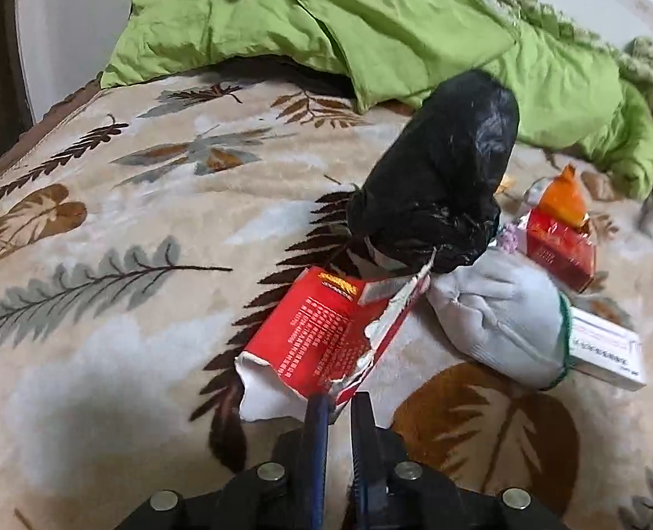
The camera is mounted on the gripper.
Prompt: How much greater is the camera distance to the green duvet located at 397,21 than to the leaf-print blanket located at 75,287 (mm)? A rough figure will do. Just the number.
Response: 203

Prompt: Does the camera see the orange wrapper located at 566,196 from a shorter distance than the red carton located at 307,337? Answer yes or no.
Response: no

Prompt: Which has the larger depth value, the white glove located at 499,320 or the black bag located at 442,168?
Response: white glove

Prompt: The white box located at 606,351: less than 400 mm from camera? Answer yes or no.
Response: yes

Prompt: From the camera's point of view, how much farther is the spot at pixel 56,254 than the spot at pixel 120,414 (mm)? A rough figure will do. Just the number.
Response: 71

Prompt: Is the spot at pixel 616,186 nearer to the point the photo was taken from than the spot at pixel 207,328? Answer yes or no.
Response: no

Prompt: Can you see whether the spot at pixel 291,327 or the spot at pixel 574,154 is farther from the camera?
Response: spot at pixel 574,154

Prompt: Where along the depth axis is the spot at pixel 174,325, counting from the camera (mm)? A rough figure will do. Just the number.
Response: 172

